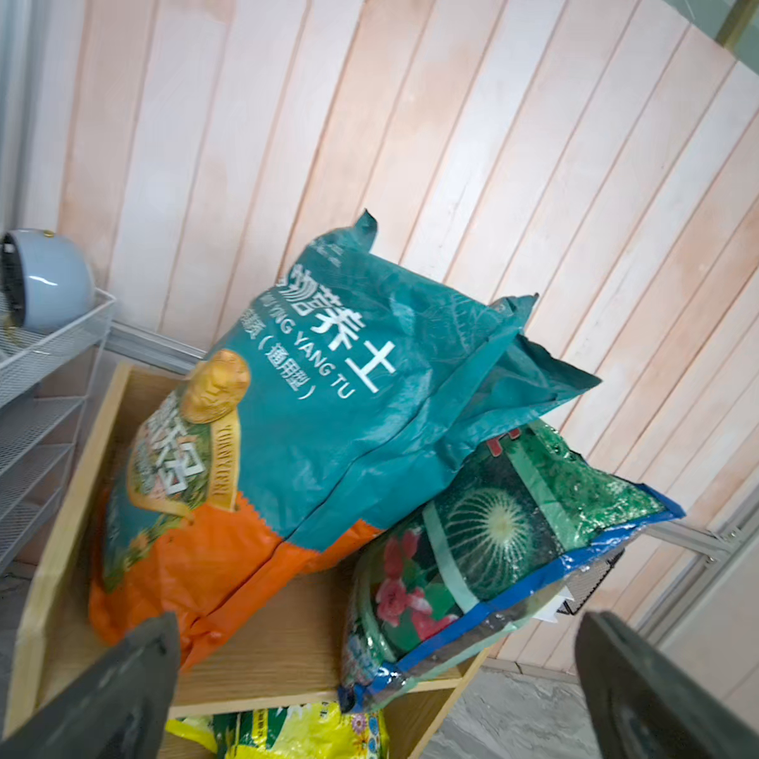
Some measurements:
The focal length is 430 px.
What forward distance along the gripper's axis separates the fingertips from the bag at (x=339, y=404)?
~16.2 cm.
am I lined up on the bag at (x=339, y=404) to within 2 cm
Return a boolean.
False
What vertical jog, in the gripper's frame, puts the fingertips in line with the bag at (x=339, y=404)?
Down: 3.6 cm.
